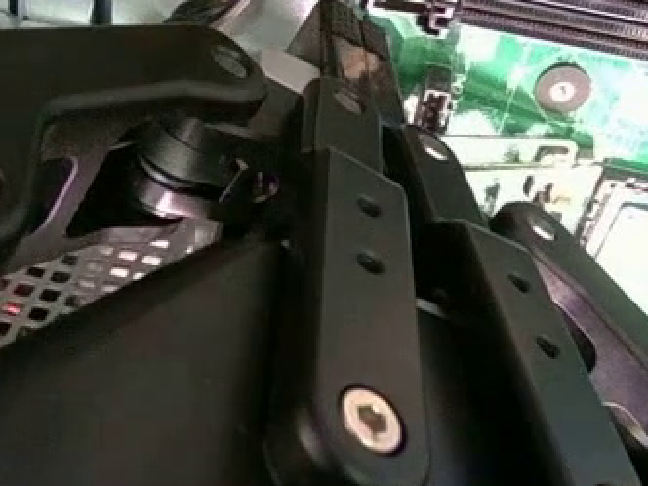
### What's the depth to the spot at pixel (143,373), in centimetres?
6.8 cm.

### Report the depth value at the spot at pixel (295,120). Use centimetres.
12.3 cm.

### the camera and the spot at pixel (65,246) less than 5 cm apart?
No.

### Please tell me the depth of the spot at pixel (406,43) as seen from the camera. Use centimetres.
16.9 cm.

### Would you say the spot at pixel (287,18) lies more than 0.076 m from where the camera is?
Yes.

